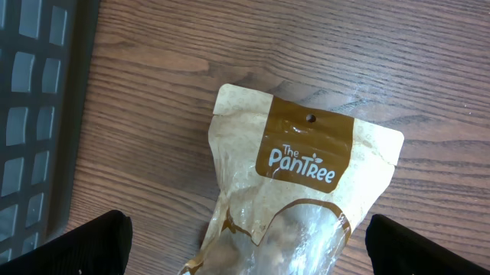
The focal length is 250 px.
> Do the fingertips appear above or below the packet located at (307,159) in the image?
below
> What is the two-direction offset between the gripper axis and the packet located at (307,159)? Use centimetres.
4.6 right; 2.3 down
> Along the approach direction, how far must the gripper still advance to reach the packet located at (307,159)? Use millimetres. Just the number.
88
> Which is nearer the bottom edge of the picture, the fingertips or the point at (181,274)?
the point at (181,274)
